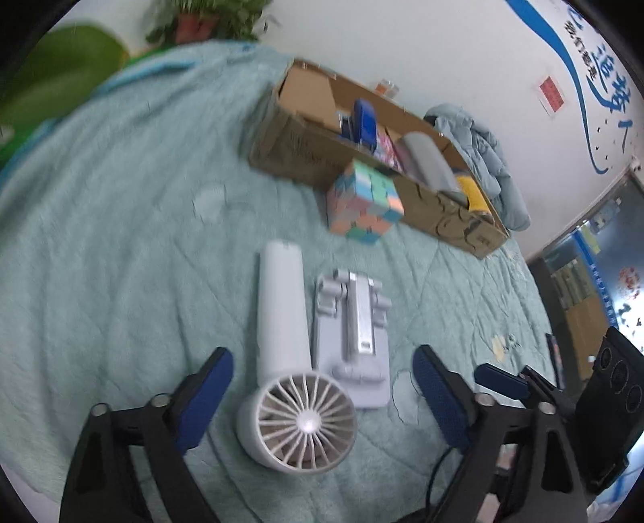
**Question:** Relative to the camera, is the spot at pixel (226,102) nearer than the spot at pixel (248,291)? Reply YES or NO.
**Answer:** NO.

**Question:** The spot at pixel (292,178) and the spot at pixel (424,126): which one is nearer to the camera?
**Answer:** The spot at pixel (292,178).

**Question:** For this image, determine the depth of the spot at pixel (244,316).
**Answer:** Approx. 16.6 centimeters.

